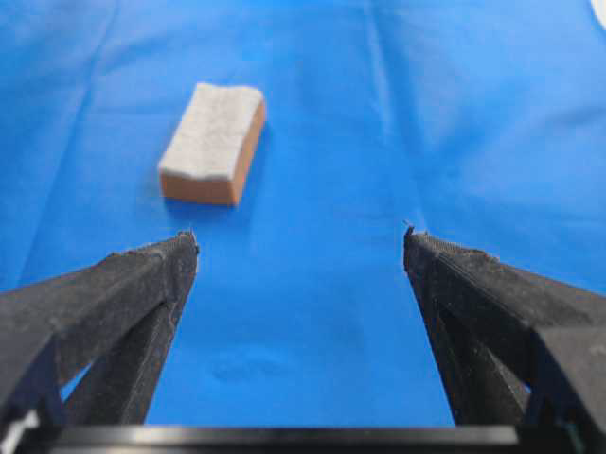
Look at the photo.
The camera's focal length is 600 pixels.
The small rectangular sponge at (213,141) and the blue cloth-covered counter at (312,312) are 6.1 in apart.
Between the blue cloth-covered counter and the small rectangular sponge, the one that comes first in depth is the blue cloth-covered counter.
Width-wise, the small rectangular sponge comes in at 2.4 in.
